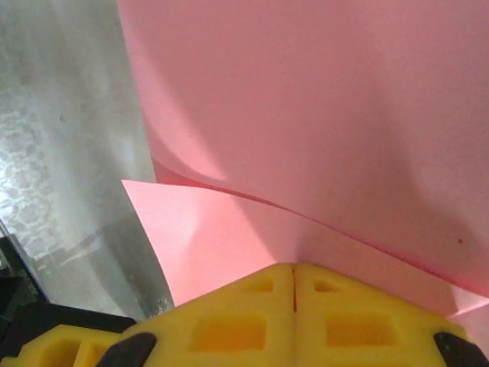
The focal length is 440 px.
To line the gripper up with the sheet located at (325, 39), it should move 1 centimetre to the right and 5 centimetres up.
